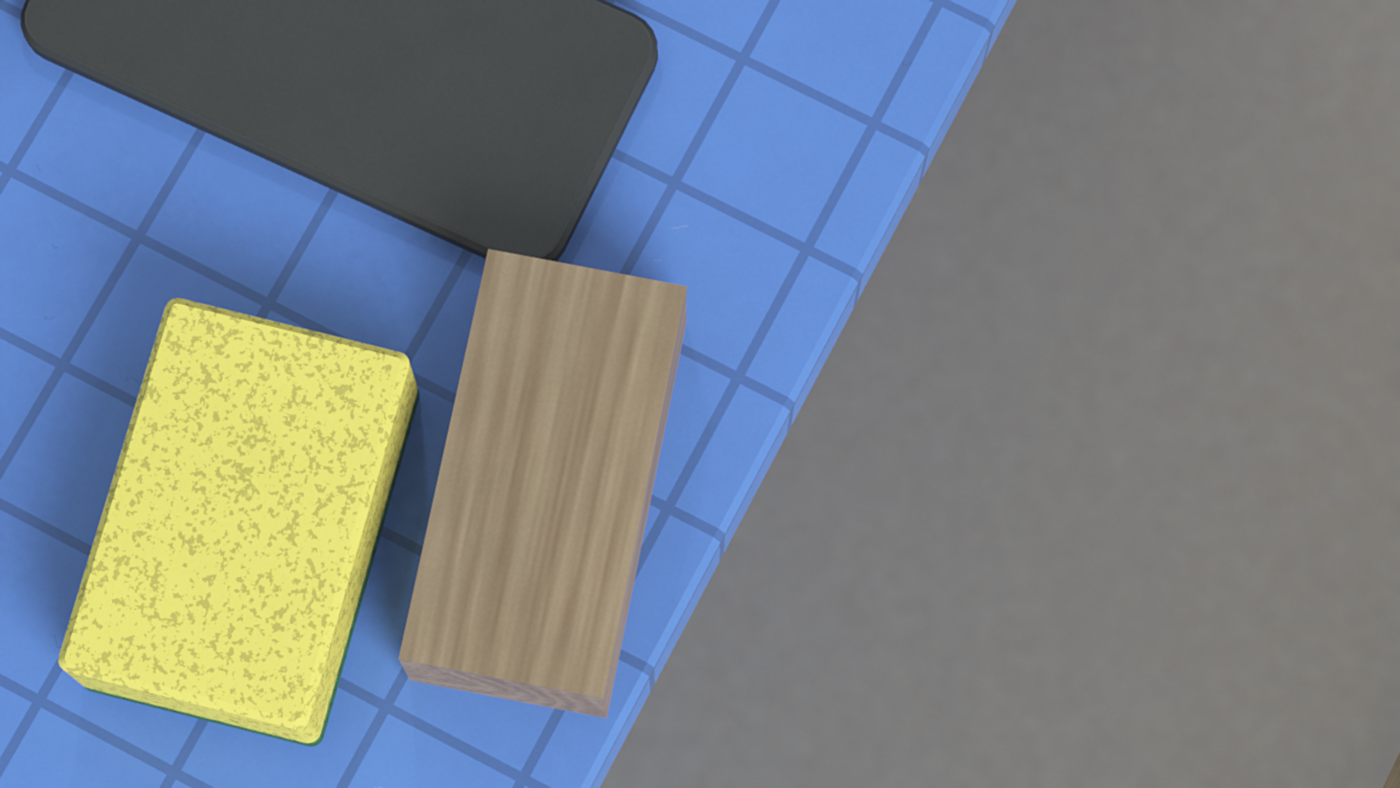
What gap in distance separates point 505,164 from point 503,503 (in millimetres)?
99

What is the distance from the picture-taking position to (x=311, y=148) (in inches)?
32.22

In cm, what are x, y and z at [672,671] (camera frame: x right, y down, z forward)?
(-1.5, 15.2, 171.1)

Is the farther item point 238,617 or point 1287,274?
point 1287,274

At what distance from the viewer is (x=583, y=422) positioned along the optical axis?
0.774m

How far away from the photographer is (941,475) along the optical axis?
1739mm

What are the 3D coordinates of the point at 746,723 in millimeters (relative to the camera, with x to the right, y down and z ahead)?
(25, 180, 1704)

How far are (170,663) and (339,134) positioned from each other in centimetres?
15.1

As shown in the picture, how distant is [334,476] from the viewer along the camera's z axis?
769 mm

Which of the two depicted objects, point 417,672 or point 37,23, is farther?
point 37,23

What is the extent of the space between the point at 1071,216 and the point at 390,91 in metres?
0.998

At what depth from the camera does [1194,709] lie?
1.708 metres

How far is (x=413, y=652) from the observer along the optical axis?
2.494 feet

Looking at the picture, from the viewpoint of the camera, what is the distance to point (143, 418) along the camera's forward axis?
0.773 metres

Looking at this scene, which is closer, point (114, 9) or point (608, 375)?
point (608, 375)

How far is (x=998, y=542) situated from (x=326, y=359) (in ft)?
3.254

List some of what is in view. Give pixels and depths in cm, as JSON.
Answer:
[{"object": "sponge", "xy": [242, 522], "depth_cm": 76.6}]

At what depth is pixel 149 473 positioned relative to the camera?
2.524 ft
